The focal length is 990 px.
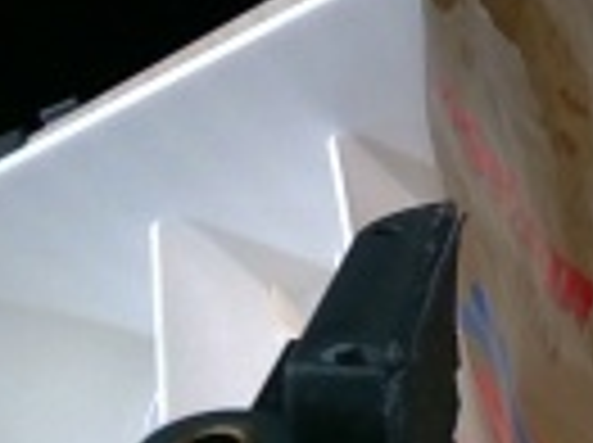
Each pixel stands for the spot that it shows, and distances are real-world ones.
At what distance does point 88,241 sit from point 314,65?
79mm

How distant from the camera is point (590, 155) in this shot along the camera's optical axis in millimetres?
123

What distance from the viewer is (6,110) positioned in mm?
1241

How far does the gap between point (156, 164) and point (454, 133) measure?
10.5cm

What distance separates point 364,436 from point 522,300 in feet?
0.31

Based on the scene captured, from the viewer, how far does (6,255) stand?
27.1cm

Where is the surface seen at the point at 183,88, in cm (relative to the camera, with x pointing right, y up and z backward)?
(-2.4, 3.1, -23.8)

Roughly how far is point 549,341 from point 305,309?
139 mm

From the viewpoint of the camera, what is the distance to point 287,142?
0.820 ft

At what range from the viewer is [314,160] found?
0.25m

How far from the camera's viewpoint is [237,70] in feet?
0.77

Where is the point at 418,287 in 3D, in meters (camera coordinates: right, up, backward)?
(0.011, -0.006, -0.085)

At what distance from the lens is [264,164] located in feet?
0.83

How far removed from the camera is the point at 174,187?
0.848 feet

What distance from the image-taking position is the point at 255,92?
0.24 meters

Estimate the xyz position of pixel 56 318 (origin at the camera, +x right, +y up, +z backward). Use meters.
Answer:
(-0.062, -0.026, -0.287)
